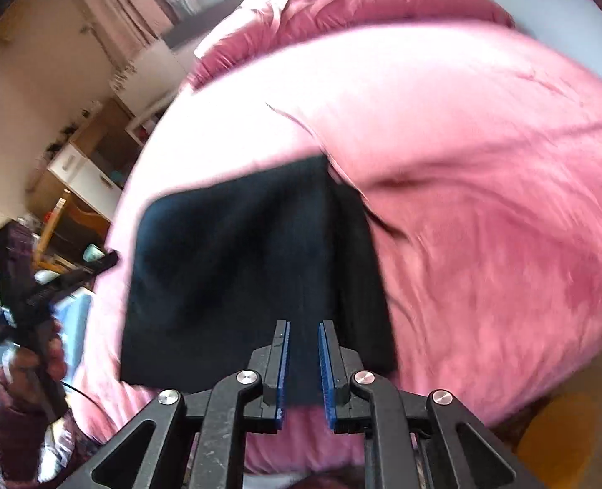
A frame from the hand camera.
Operator: So how much further back is point x=270, y=102 than point x=350, y=250, then? In centimetres, please.
Robot: 23.5 cm
Operator: Need the farther of point x=179, y=70 and point x=405, y=384 from the camera.
Robot: Point x=179, y=70
Operator: Tell me the distance from the viewpoint to point x=440, y=146. In centimetres, please.
Robot: 24.1 cm
